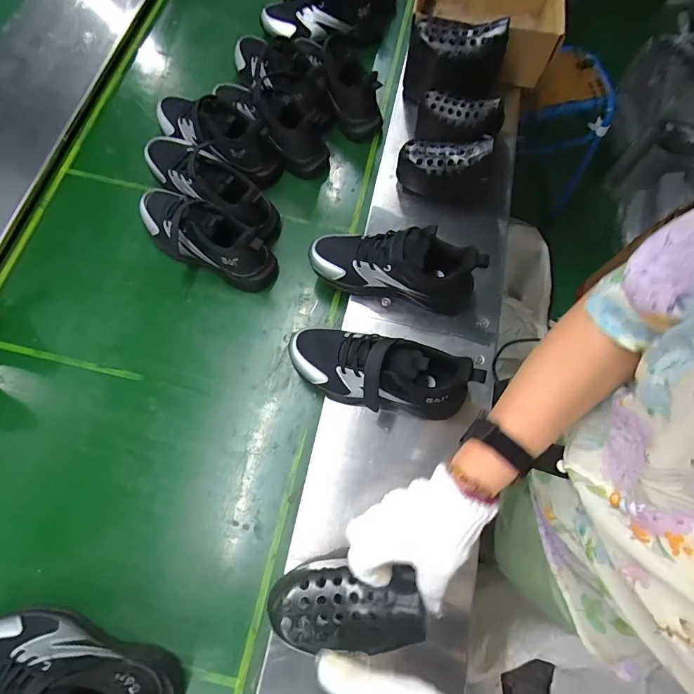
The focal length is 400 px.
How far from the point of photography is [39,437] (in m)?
0.562

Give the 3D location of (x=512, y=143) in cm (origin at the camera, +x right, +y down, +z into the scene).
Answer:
(36.3, -44.6, 88.4)

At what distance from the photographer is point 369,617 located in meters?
0.373

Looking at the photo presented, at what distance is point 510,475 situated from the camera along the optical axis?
34.3cm

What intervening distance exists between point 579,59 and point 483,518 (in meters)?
1.241

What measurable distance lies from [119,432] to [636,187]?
1704 millimetres

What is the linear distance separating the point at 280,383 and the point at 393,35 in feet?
2.578

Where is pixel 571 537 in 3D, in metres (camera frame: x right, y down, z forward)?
(0.227, 0.193, 0.408)

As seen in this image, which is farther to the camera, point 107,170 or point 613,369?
point 107,170

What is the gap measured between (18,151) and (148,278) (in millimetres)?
407

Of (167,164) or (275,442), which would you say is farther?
(167,164)

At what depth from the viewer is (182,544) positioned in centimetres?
53.1

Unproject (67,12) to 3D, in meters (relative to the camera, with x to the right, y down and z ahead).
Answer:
(-0.542, -0.647, 0.780)

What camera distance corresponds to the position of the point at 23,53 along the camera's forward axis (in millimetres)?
758

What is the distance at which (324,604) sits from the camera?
0.379 meters

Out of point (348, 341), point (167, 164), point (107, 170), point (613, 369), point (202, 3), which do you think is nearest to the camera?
point (613, 369)

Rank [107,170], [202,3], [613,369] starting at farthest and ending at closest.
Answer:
[202,3]
[107,170]
[613,369]

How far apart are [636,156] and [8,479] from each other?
195.1 cm

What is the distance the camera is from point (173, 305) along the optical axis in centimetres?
65.0

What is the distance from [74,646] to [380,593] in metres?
0.359

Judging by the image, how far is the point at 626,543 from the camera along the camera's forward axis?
0.894ft

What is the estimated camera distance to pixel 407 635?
381 millimetres

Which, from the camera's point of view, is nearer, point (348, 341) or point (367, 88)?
point (348, 341)
